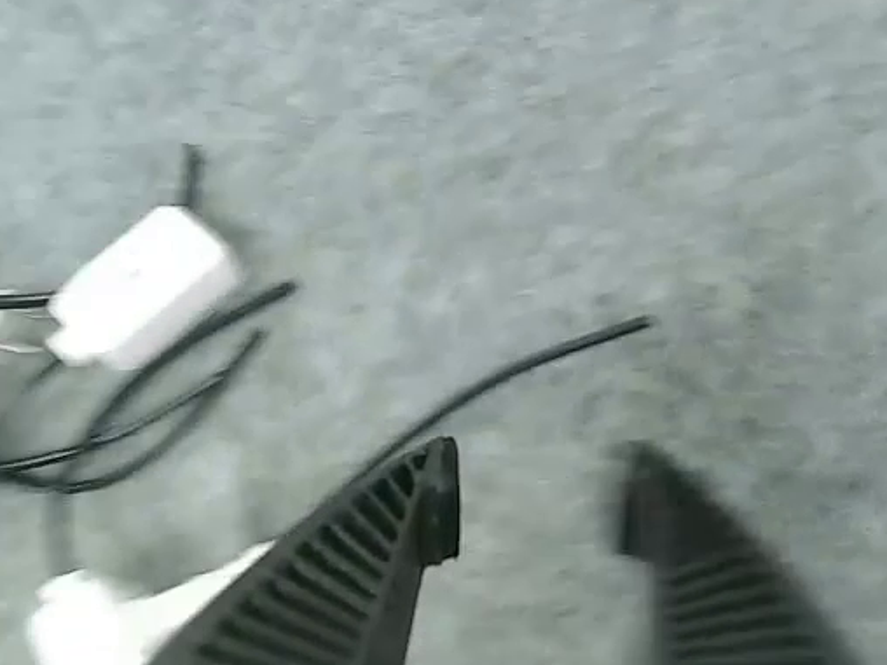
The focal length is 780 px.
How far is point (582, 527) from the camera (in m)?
0.221
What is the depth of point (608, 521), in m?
0.220
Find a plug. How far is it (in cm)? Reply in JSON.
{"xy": [166, 273], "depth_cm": 24.7}
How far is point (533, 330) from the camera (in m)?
0.244
